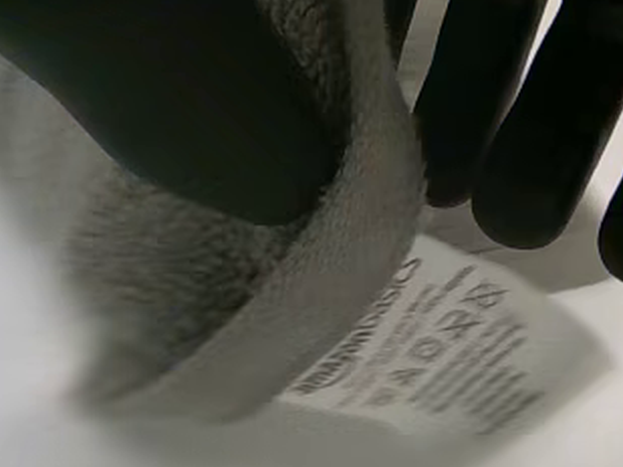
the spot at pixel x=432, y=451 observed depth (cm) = 24.9
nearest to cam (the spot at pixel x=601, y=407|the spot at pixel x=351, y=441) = spot at pixel x=351, y=441
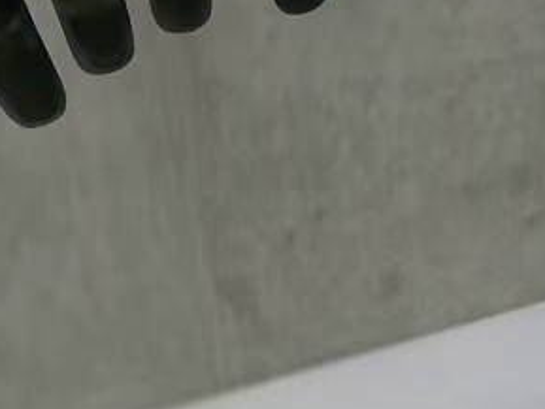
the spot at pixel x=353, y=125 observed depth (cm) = 79.7
